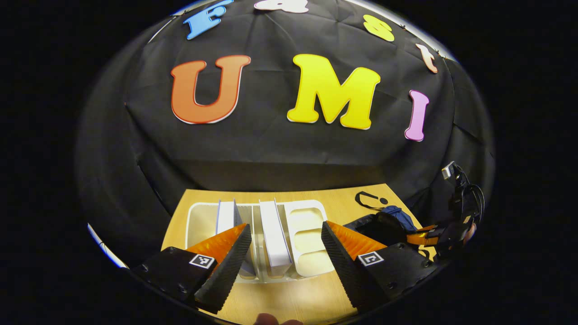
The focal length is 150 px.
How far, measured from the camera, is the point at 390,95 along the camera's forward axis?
384 millimetres

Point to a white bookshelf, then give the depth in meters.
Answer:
(307, 234), 0.276 meters

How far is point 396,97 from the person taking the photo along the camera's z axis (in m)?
0.386

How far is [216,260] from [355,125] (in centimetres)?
53.9

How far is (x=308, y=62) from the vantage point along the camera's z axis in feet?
1.089

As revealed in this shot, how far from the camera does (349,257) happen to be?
73 millimetres

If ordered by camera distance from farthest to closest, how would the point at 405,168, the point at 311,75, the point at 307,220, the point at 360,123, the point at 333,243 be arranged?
the point at 405,168 → the point at 360,123 → the point at 311,75 → the point at 307,220 → the point at 333,243

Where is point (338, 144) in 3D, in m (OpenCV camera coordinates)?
(0.184, -0.083, 0.498)

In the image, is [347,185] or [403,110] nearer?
[403,110]

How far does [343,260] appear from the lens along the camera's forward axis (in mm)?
75

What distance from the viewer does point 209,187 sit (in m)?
0.562

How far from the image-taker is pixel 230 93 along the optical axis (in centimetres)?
36.4

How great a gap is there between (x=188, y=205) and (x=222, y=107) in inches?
18.14

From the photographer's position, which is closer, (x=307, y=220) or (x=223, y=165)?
(x=307, y=220)

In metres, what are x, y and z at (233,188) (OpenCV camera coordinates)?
(-0.241, 0.123, 0.584)

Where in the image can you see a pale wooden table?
(289, 303)

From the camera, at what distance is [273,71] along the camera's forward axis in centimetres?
34.5

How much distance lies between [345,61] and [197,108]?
52.2 centimetres

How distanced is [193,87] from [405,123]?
828 millimetres
